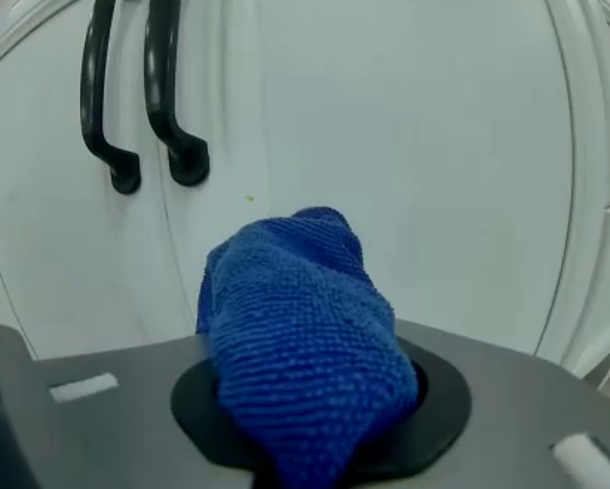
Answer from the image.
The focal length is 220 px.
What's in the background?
Behind the gripper are white panels that look like cabinet doors.
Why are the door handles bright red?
They aren't red; they're black.
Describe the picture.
A bunched-up, textured blue cloth is at the gripper, in front of white doors with two dark handles.
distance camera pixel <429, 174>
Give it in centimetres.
20.2cm
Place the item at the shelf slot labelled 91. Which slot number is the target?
The target is slot 91.
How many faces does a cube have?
Six faces.
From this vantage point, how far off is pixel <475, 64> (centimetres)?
14.4cm
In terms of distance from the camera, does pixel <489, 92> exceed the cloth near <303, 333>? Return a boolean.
true
